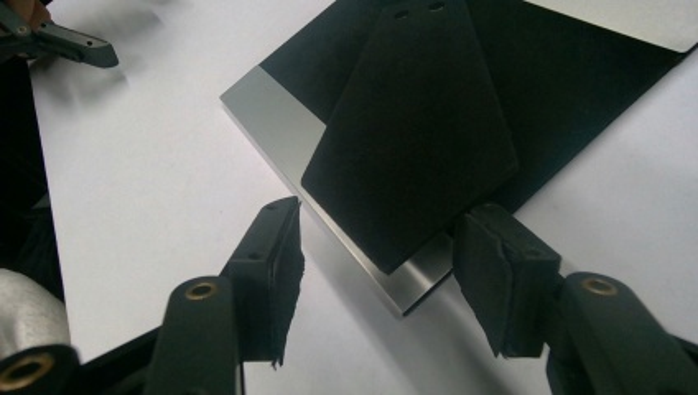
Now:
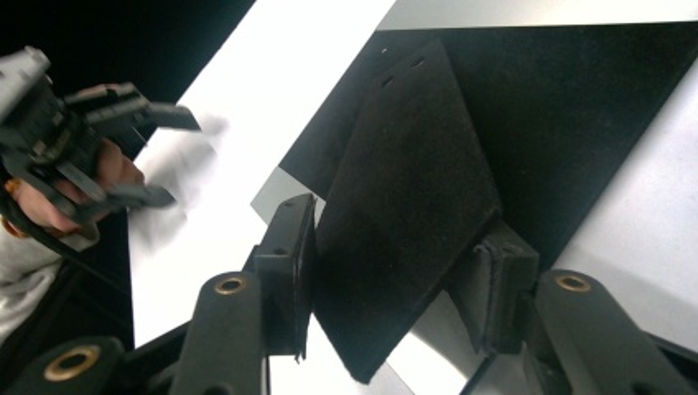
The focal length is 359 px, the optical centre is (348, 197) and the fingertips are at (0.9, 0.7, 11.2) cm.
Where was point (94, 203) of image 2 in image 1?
[12, 38]
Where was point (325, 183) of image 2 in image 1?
[316, 98]
